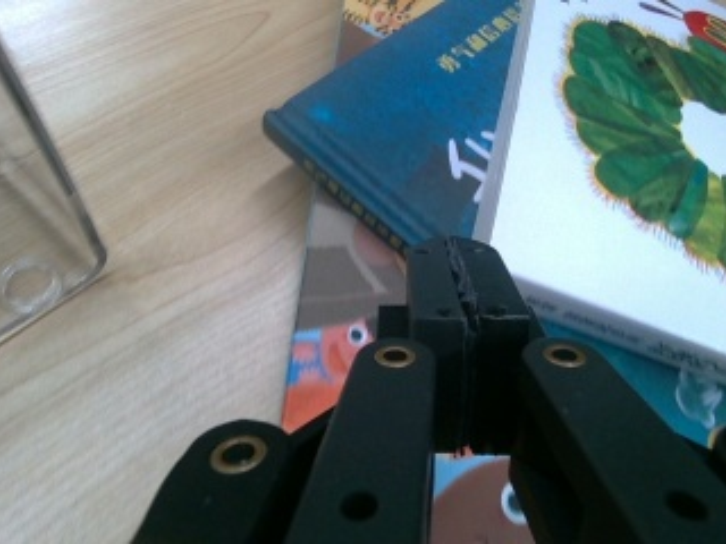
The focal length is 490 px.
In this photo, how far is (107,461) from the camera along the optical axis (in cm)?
12.6

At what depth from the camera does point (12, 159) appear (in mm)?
155

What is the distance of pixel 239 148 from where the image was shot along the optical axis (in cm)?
17.3

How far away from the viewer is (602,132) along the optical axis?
5.91 inches

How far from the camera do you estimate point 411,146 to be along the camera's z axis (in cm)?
15.1

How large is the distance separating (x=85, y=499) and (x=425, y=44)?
0.558 feet

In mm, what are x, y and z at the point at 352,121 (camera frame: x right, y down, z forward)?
(-3, -46, 151)

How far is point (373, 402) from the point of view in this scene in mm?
64

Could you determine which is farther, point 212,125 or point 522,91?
point 212,125

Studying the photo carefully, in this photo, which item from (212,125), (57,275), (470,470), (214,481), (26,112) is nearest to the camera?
(214,481)

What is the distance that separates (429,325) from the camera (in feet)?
0.255

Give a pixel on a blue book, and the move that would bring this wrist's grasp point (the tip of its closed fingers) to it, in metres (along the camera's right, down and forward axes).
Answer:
(418, 125), offset (-0.001, -0.053, 0.044)

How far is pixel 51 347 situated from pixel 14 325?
11mm

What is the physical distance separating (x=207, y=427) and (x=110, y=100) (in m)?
0.115

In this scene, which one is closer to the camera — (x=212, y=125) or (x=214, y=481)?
(x=214, y=481)

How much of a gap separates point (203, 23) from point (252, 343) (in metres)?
0.131

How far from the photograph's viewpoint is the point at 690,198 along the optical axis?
0.476 feet

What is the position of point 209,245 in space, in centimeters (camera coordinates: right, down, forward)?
(-4.7, -0.8, 15.6)
